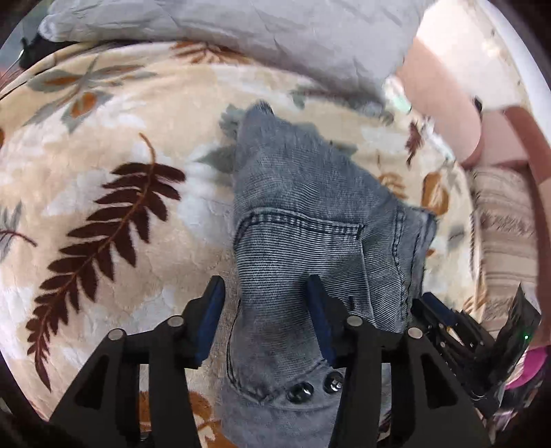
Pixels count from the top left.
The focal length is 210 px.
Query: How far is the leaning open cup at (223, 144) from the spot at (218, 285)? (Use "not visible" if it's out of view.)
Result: not visible
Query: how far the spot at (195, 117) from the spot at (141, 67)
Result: Roughly 0.116 m
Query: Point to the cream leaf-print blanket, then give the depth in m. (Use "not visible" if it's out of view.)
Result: (103, 138), 0.134 m
